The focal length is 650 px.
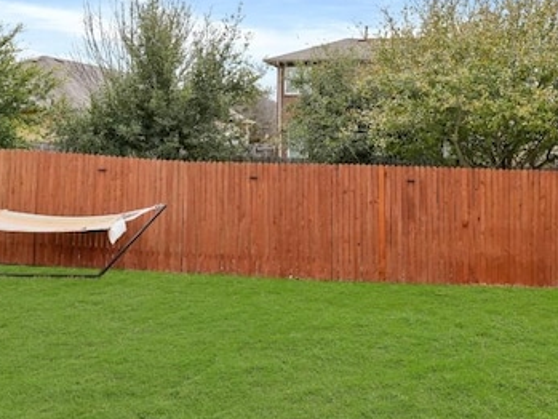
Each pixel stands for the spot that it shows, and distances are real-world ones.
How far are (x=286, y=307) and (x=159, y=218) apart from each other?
8.33ft

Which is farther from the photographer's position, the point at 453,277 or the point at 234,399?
the point at 453,277

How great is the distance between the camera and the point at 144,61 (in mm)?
12433

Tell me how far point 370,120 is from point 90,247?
5213mm

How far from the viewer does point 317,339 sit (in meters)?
4.96

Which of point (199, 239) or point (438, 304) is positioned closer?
point (438, 304)

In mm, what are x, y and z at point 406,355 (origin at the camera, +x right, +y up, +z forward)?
(901, -1022, 4594)

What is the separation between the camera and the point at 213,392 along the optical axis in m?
3.97

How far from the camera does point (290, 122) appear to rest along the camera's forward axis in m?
14.3

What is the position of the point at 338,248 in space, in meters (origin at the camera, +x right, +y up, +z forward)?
(0.69, -0.45, 7.51)

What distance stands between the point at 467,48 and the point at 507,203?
4.10m

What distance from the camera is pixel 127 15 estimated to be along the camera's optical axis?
45.2ft

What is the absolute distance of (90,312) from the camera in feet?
19.2

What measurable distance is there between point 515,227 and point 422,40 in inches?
220

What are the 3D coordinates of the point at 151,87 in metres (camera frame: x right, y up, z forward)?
(-2.47, 2.37, 12.49)

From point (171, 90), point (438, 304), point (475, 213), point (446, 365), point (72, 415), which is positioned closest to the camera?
point (72, 415)

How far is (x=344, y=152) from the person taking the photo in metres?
13.4

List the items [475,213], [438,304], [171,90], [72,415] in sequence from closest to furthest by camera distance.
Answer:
1. [72,415]
2. [438,304]
3. [475,213]
4. [171,90]

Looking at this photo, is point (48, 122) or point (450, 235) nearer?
point (450, 235)

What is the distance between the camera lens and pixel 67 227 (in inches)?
280

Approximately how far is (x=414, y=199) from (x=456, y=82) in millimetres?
3001

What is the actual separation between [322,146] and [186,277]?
6.75 m

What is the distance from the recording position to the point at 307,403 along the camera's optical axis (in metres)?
3.80
